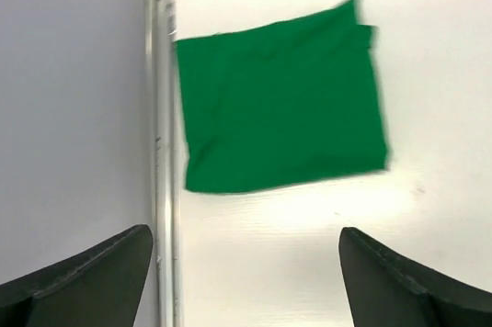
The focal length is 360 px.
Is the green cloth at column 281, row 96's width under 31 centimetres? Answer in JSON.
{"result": true}
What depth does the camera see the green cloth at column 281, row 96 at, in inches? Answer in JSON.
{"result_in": 16.7}
